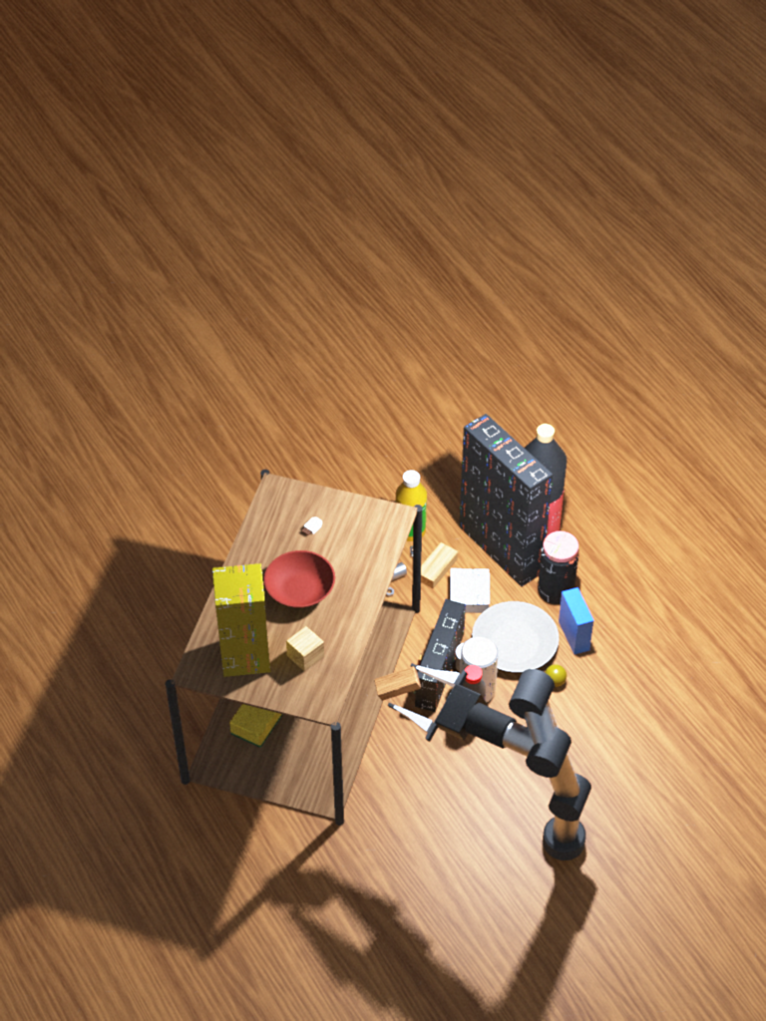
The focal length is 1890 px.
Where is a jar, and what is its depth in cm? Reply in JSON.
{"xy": [558, 566], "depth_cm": 342.6}
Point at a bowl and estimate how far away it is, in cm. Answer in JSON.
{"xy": [299, 578], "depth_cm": 317.8}
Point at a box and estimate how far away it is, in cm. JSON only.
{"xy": [504, 499], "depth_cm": 342.3}
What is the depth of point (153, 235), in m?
4.163
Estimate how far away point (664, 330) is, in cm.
397.3
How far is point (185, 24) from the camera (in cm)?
464.7
